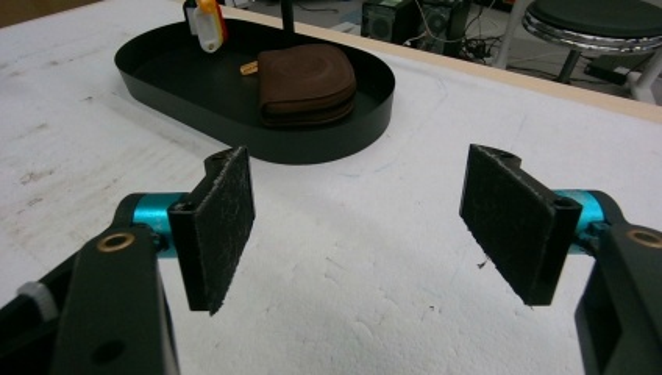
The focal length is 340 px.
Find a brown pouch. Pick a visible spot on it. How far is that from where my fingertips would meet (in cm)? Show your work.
Where the fingertips would meet: pixel (357, 206), depth ≈ 11.2 cm
Brown pouch: pixel (306, 72), depth ≈ 29.5 cm
Forward = object depth − fingertip depth = 29.5 − 11.2 = 18.3 cm
Right of the fingertips ≈ -3.0 cm
Down from the fingertips ≈ -10.6 cm
Distance = √(forward² + right² + down²) = √(18.3² + (-3.0)² + (-10.6)²) = 21.4 cm
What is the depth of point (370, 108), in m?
0.304
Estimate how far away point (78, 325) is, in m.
0.049
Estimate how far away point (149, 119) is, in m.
0.304
